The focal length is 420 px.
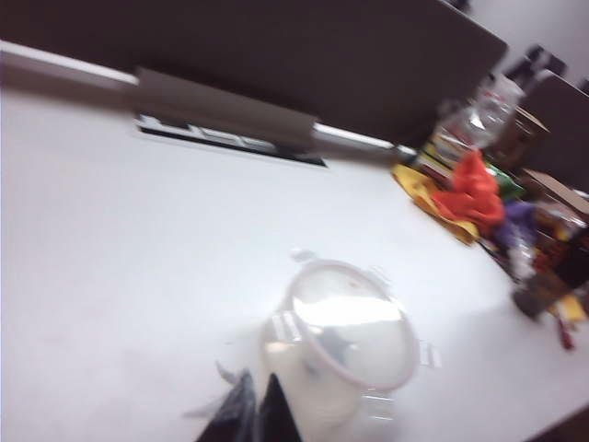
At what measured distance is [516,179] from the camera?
1128 millimetres

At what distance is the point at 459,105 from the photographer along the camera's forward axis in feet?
3.342

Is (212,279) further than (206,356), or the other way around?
(212,279)

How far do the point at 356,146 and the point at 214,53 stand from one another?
1.443 feet

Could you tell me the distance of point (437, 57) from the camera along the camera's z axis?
0.867 metres

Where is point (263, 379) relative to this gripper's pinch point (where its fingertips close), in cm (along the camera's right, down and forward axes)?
(-3.1, 12.6, 34.1)

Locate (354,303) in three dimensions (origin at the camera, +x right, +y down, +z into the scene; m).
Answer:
(0.061, 0.095, 0.486)

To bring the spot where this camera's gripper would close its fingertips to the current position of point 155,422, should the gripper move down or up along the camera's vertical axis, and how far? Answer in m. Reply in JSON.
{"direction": "down", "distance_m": 0.132}

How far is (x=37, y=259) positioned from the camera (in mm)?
407

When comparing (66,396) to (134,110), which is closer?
(66,396)

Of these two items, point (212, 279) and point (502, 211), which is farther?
point (502, 211)

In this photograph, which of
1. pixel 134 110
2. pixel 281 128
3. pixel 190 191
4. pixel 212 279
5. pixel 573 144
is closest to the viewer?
pixel 212 279

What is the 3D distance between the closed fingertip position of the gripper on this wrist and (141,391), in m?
0.322

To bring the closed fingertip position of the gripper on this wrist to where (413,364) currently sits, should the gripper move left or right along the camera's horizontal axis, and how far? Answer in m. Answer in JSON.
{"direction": "right", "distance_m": 0.127}

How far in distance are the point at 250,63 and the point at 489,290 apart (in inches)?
24.51

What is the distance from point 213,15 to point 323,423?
0.576 meters

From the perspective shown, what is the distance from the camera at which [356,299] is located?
48.9 centimetres

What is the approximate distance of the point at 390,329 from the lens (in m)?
0.481

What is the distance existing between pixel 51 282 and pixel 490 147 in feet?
3.511

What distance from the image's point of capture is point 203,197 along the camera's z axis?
0.598m

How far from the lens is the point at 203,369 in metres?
0.411

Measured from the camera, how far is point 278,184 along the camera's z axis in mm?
721

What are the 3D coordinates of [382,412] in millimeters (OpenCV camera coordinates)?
(92, 219, 482)

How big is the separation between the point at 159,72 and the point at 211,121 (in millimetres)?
121

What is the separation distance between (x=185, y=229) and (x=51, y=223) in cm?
14.6

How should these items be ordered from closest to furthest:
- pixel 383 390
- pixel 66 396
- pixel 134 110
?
pixel 66 396 → pixel 383 390 → pixel 134 110

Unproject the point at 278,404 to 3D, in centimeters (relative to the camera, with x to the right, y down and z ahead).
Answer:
(-0.5, 3.9, 9.0)
